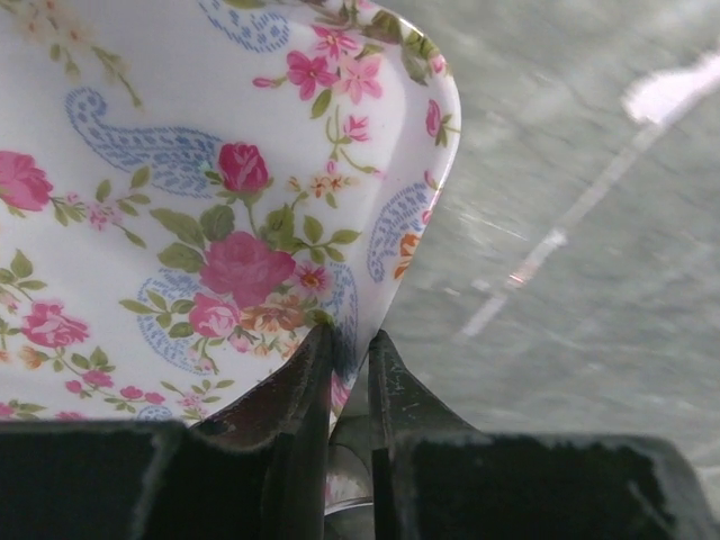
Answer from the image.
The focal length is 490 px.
[request] Along the camera's depth axis, how much farther is pixel (104, 414) than pixel (231, 81)?
[reply] 6.8 cm
[request] Pixel (311, 46): less than 5.2 cm from camera?
[reply] no
[request] What is the distance between the camera and pixel (674, 217)?
[reply] 12.8 cm
[request] Pixel (297, 123) — depth?
[reply] 11.4 cm
[request] For the log: distance between pixel (104, 414) and pixel (222, 127)?
[reply] 12.1 cm
[request] How far does pixel (674, 217) sit from pixel (311, 46)?
[reply] 10.4 cm
